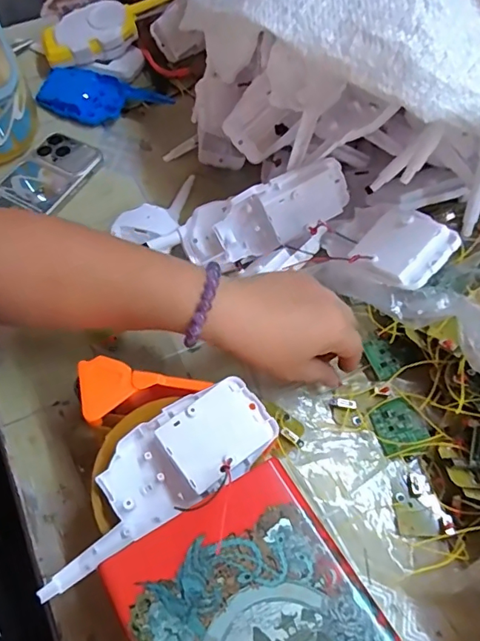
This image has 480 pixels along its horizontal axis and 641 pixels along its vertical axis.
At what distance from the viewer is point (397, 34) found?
0.302 m

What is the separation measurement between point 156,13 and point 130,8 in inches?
1.22

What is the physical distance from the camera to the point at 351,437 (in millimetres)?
389

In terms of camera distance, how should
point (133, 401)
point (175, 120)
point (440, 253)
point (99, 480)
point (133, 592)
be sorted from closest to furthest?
point (133, 592) < point (99, 480) < point (133, 401) < point (440, 253) < point (175, 120)

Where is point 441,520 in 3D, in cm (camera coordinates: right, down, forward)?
(13.8, 14.1, 35.9)

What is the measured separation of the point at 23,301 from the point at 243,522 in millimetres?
191

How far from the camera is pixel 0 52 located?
43.1 centimetres

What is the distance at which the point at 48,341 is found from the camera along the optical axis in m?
0.411

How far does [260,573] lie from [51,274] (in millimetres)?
210

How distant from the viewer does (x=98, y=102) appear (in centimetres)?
54.8

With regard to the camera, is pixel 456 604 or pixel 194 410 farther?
pixel 456 604

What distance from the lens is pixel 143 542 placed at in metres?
0.257

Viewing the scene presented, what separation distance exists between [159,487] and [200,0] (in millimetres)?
378

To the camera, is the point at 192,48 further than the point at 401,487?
Yes

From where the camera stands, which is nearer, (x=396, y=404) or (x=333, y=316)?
(x=333, y=316)

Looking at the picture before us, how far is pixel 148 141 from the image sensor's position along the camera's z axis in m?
0.527

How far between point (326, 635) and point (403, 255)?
0.243 m

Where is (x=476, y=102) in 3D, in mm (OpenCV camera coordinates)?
(133, -125, 301)

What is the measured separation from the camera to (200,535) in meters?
0.260

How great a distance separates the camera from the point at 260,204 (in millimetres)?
409

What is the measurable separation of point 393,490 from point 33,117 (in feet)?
1.693

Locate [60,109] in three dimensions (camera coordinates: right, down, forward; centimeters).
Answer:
(-21.0, -24.4, 53.8)

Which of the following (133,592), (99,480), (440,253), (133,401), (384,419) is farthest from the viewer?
(384,419)
